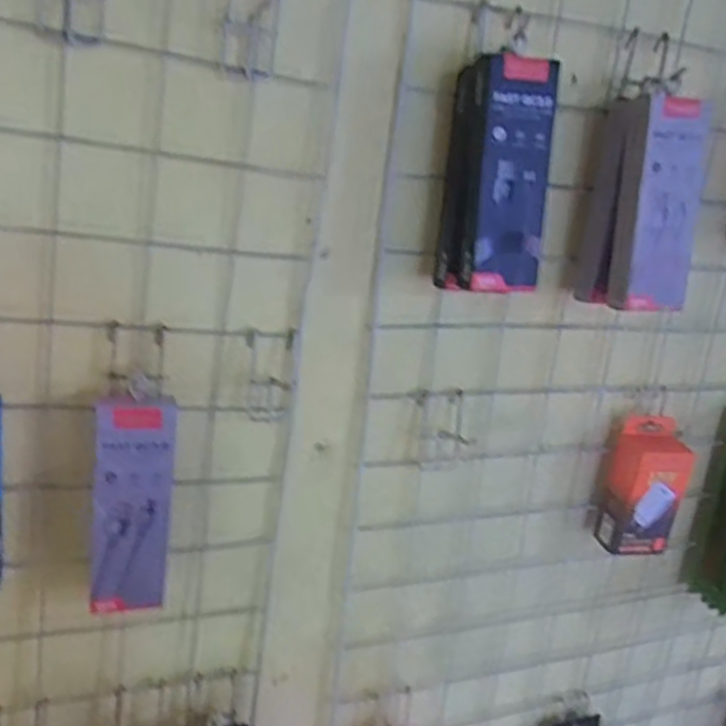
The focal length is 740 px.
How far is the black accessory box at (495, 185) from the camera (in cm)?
50.4
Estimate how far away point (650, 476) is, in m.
0.654
